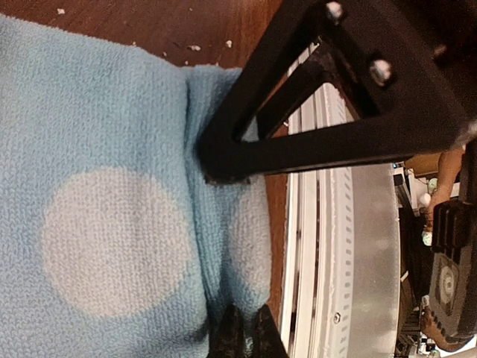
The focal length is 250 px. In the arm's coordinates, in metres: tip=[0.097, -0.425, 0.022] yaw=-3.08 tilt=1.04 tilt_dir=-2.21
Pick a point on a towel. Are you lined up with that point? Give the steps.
Towel: pixel (128, 255)
Where the gripper would land if lowered vertically: (224, 311)
Offset right in the picture ≈ -0.046 m
Offset up in the picture ≈ 0.024 m
Picture right, in the arm's axes = (cos(yaw), sin(yaw)) = (cos(-3.08), sin(-3.08)) = (-0.998, -0.062)
Picture up, in the arm's axes = (-sin(yaw), cos(yaw)) = (0.062, -0.998)
Move = offset right * picture right + offset up * picture up = -0.046 * (-0.998, -0.062) + 0.024 * (0.062, -0.998) = (0.047, -0.021) m
New position = tip + move = (0.097, -0.425) + (0.047, -0.021) = (0.144, -0.446) m
Length of the move = sqrt(0.047^2 + (-0.021)^2) = 0.051 m
Lined up (within 0.02 m)? 0.051 >= 0.02, so no
